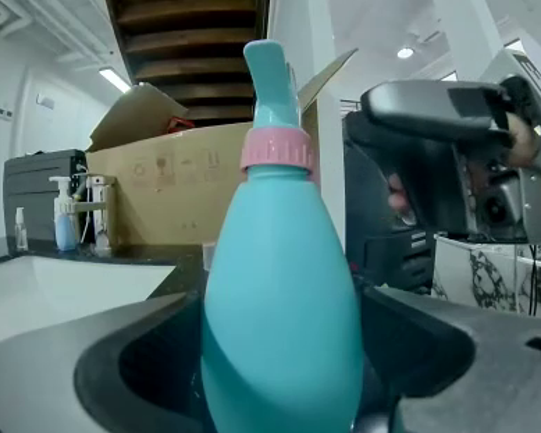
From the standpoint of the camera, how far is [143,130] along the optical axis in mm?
596

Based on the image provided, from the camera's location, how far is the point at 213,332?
7.0 centimetres

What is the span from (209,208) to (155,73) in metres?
1.911

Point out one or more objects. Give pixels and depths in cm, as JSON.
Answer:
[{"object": "teal spray bottle", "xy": [283, 300], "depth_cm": 6.4}, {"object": "pink collar", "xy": [278, 152], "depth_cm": 7.2}]

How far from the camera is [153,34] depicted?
49.99 inches

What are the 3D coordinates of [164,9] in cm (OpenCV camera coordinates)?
(-84.4, -156.7, 106.8)

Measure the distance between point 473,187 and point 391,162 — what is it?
7.3 cm

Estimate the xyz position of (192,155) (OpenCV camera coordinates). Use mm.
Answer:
(-171, -131, 430)

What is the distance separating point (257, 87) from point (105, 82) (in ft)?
12.806

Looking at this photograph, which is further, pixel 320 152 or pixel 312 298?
pixel 320 152

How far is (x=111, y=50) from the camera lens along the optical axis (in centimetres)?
167.7

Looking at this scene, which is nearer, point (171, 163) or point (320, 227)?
point (320, 227)

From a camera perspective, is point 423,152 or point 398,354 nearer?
point 398,354

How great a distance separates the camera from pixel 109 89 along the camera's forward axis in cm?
250.6

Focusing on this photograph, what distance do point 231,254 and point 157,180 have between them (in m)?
0.452

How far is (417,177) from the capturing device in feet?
0.442

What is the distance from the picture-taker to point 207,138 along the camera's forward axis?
423 millimetres

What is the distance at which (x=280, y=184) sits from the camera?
0.239 ft
